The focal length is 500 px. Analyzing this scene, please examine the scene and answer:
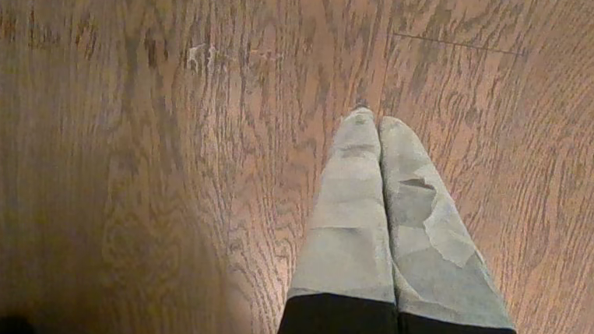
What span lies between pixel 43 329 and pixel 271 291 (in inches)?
10.44

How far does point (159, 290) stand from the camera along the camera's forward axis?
22.18 inches

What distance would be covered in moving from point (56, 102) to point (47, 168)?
7.1 cm

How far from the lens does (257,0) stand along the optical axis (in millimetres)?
471

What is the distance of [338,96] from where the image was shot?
492 millimetres

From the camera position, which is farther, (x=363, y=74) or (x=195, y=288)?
(x=195, y=288)

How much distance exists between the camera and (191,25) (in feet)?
1.577

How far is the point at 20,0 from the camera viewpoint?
18.98 inches

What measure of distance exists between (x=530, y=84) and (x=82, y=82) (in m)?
0.443

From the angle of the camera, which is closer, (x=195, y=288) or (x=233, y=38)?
(x=233, y=38)

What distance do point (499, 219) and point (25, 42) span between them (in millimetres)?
510

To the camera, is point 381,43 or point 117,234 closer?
point 381,43

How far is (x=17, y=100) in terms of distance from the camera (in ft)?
1.672

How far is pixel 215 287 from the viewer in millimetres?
559

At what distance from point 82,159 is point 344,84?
0.278 meters

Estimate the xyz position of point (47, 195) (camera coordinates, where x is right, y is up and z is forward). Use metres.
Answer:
(-0.260, -0.029, 0.537)

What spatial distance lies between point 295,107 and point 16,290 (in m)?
0.373

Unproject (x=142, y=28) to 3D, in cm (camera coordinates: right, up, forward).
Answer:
(-14.7, 13.2, 48.4)

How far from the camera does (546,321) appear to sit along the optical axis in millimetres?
551

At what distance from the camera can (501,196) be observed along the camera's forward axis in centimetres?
51.3

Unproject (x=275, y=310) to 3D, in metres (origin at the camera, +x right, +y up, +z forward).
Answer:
(-0.022, -0.160, 0.563)
